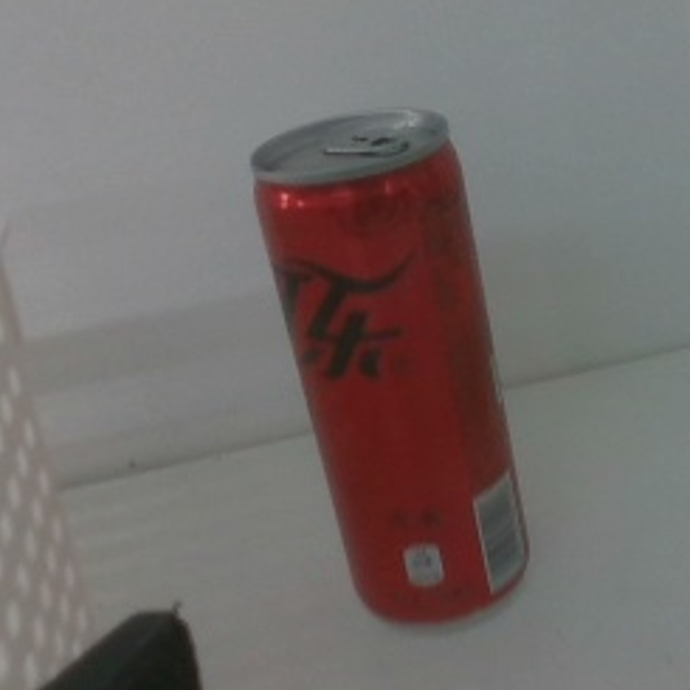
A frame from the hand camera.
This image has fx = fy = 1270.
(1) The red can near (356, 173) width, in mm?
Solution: 52 mm
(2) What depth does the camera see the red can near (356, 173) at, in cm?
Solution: 30.7 cm
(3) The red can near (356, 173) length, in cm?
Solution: 14.9 cm
